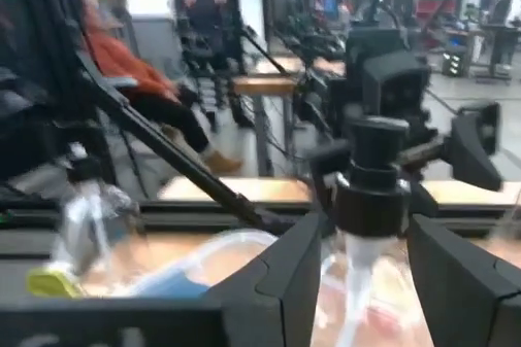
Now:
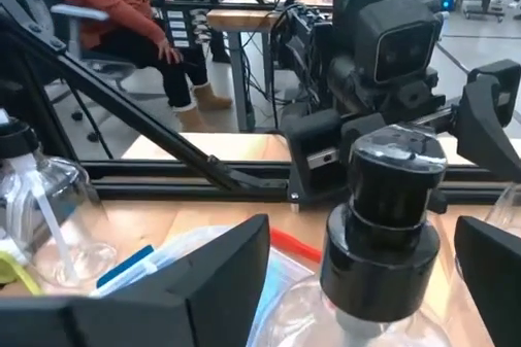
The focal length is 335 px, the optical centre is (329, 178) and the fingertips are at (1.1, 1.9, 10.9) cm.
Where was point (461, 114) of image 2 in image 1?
[452, 143]
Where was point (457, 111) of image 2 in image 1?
[449, 141]
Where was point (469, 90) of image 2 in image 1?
[457, 122]
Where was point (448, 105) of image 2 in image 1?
[441, 136]
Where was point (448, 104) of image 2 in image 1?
[441, 135]
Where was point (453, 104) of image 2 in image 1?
[445, 135]
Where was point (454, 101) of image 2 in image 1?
[446, 133]
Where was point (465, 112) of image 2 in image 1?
[455, 140]
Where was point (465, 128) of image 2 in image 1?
[455, 152]
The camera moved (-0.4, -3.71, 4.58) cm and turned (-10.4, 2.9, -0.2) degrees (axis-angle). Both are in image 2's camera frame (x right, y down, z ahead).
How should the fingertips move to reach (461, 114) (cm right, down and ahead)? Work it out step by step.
Same point in image 1: (452, 143)
Lens distortion: small
Without the rotation = (452, 143) rotated by (10.4, -2.9, 0.2) degrees = (437, 81)
Disparity in y = 81 - 114 = -33 px
Pixels from centre = 81 - 178 = -97 px
Depth = (focal length * move down - pixels from centre * move ahead) / disparity = (335 * (-3.71) - (-97) * 4.58) / (-33) = (-1242.85 - (-444.26)) / (-33) = -798.59 / (-33) = 24.2 cm
Right of the camera = (x - centre x) * depth / focal length = (461 - 329) * 24.2 / 335 = 9.5 cm
Down from the camera = (y - centre y) * depth / focal length = (114 - 178) * 24.2 / 335 = -4.6 cm
From the fingertips = (right, down, depth) - fingertips = (9.5, -4.6, 24.2) - (1.1, 1.9, 10.9) = (8.4, -6.5, 13.3) cm
Between the fingers? no
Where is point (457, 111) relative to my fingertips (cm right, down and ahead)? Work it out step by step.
Same point in image 1: (449, 141)
Lens distortion: small
Without the rotation = (449, 141) rotated by (10.4, -2.9, 0.2) degrees = (434, 79)
Disparity in y = 79 - 111 = -32 px
Pixels from centre = 79 - 178 = -99 px
Depth = (focal length * move down - pixels from centre * move ahead) / disparity = (335 * (-3.71) - (-99) * 4.58) / (-32) = (-1242.85 - (-453.42)) / (-32) = -789.43 / (-32) = 24.7 cm
Right of the camera = (x - centre x) * depth / focal length = (457 - 329) * 24.7 / 335 = 9.4 cm
Down from the camera = (y - centre y) * depth / focal length = (111 - 178) * 24.7 / 335 = -4.9 cm
From the fingertips = (right, down, depth) - fingertips = (9.4, -4.9, 24.7) - (1.1, 1.9, 10.9) = (8.3, -6.8, 13.8) cm
Between the fingers? no
